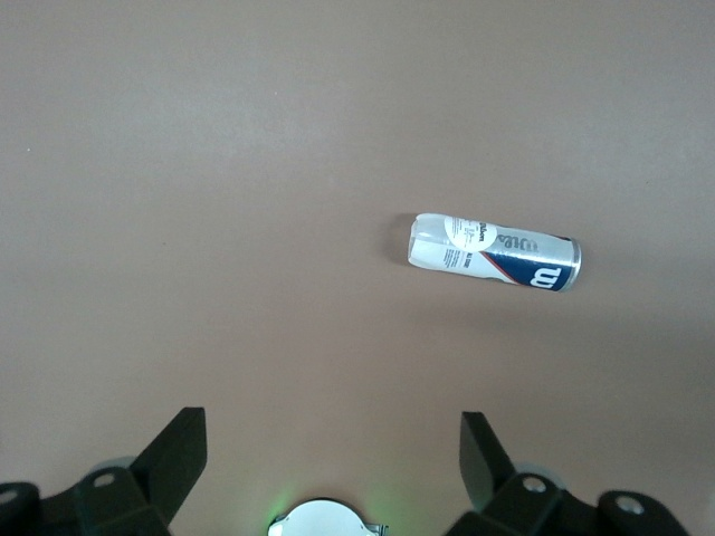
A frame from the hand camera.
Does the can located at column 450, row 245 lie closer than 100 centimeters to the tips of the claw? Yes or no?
Yes.
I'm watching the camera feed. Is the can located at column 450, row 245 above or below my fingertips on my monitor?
Above.
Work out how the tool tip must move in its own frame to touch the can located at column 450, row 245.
Right 12.5 centimeters, up 6.3 centimeters and forward 39.8 centimeters.
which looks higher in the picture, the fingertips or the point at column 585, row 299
The point at column 585, row 299.
